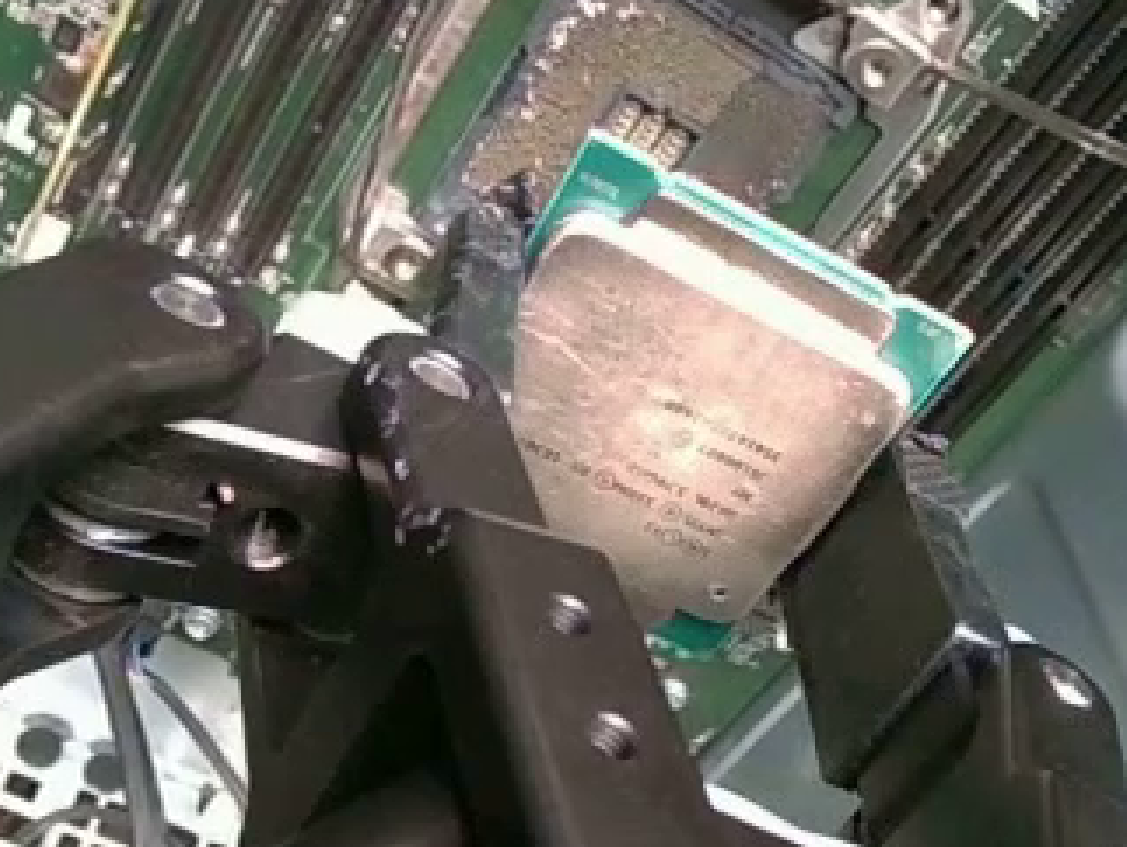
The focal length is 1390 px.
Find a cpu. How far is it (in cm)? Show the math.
Location: (712, 432)
Endpoints: (519, 312), (846, 495)
Size in the image = √((846 − 519)² + (495 − 312)²) = 375 px
True size ≈ 4.1 cm
Distance from the camera = focal length × true size ÷ size in the image = 1390 × 4.1 ÷ 375 = 15.2 cm
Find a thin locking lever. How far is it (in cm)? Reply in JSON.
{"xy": [1083, 127], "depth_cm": 22.5}
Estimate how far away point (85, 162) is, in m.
0.230
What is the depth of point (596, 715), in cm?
8.1
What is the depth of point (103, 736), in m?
0.334
